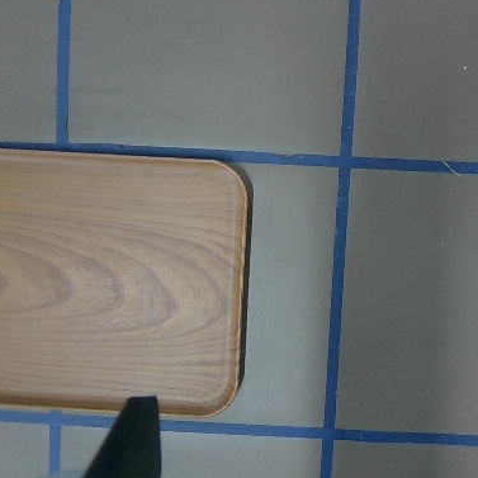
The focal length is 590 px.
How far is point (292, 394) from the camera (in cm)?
51.9
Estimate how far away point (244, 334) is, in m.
0.514
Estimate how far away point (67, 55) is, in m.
0.500
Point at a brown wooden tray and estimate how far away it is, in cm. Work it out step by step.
Pixel: (64, 279)
Endpoints: (56, 406), (69, 154)
Apparent size = √((69 - 56)² + (406 - 154)²) = 252 px
True size ≈ 22.3 cm
Depth = focal length × true size / apparent size = 590 × 22.3 / 252 = 52.2 cm
